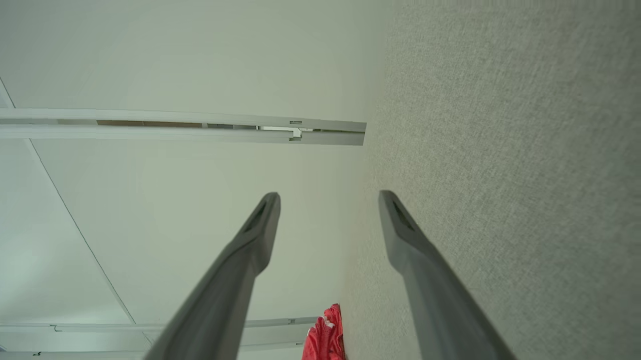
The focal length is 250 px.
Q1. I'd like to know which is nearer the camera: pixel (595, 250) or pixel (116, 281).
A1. pixel (595, 250)

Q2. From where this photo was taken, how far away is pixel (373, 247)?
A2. 35 cm

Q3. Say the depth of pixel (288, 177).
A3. 83 cm

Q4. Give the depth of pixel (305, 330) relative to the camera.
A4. 126 cm

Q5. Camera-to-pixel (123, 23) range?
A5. 57 cm

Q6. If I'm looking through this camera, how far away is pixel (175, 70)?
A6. 64 cm

